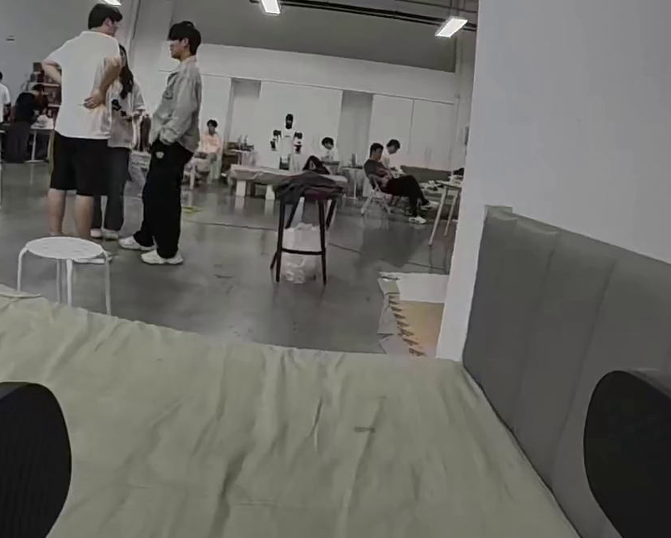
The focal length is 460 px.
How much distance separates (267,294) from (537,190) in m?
2.252

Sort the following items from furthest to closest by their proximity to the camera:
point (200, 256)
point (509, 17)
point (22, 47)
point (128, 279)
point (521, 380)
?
point (22, 47) > point (200, 256) > point (128, 279) > point (509, 17) > point (521, 380)

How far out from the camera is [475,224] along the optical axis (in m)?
1.344

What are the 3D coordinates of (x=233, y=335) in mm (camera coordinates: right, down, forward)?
(-505, 346, 2285)

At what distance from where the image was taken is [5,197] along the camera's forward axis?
13.786 feet

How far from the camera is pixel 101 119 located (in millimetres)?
2585

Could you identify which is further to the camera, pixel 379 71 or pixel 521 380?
pixel 379 71

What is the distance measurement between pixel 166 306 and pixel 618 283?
7.766 ft

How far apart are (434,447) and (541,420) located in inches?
7.20

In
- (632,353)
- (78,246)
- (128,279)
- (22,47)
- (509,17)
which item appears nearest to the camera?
(632,353)

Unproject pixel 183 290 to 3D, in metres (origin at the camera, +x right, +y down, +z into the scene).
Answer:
(-0.945, 0.159, 2.802)

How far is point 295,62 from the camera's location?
27.133 feet

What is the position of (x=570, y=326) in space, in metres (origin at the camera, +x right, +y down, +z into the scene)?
(0.350, 0.101, 0.639)

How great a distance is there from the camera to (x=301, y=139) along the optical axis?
8593mm

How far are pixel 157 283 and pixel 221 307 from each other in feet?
1.729

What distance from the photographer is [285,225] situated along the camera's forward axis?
129.70 inches

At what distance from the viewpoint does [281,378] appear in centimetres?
94.0

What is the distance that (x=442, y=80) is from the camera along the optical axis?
8.399 m

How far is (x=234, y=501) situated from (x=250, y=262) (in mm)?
3205

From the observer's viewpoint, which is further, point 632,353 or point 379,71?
point 379,71

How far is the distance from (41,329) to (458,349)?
3.780 feet

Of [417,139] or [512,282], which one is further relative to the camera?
[417,139]

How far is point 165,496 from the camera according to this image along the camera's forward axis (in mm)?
553
